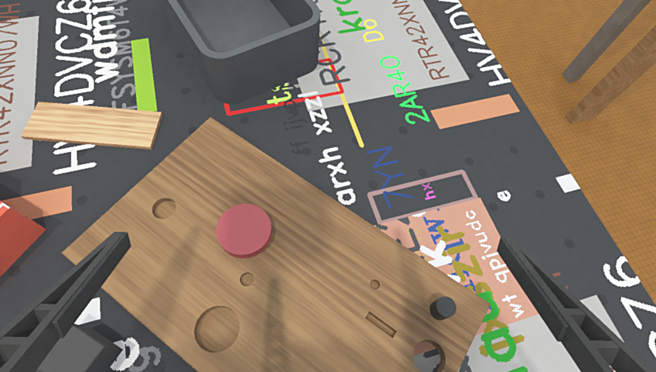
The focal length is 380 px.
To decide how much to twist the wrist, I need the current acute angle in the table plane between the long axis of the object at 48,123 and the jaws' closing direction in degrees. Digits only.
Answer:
3
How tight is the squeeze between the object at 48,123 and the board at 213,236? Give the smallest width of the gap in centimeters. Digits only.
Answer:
1.7
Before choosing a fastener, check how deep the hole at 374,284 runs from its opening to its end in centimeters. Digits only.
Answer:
0.3
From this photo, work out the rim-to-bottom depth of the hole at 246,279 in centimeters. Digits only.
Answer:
0.4
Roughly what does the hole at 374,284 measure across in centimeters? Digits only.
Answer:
0.6
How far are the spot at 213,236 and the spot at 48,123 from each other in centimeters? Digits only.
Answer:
14.3
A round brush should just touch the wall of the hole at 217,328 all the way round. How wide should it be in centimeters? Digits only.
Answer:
2.3
